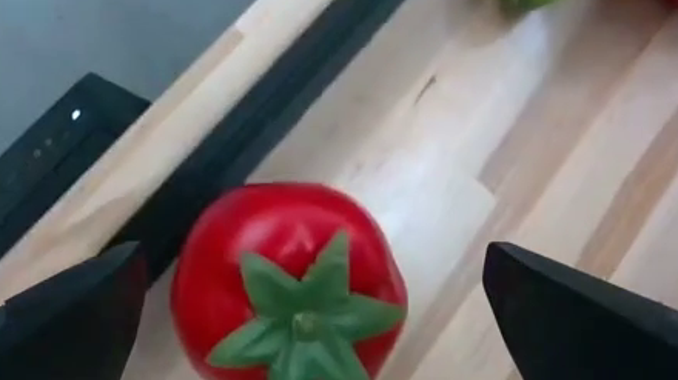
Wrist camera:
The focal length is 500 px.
By how much, and which way, is the tomato located at 288,296 off to the side of the gripper (centimeters)? Format: JSON Use signs: + is right.
=> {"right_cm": -0.7}
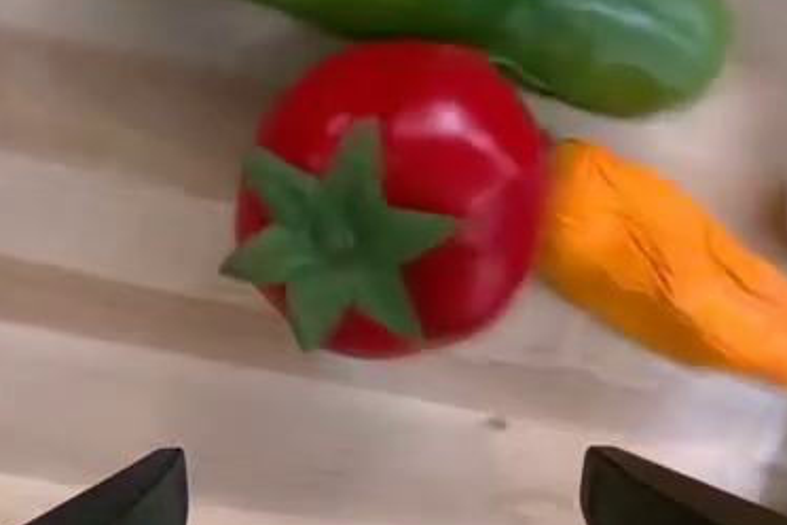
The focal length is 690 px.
By how much, and which way, is the orange carrot off to the side of the gripper (centimeters)? Format: JSON Count right as positive.
=> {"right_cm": 7.9}
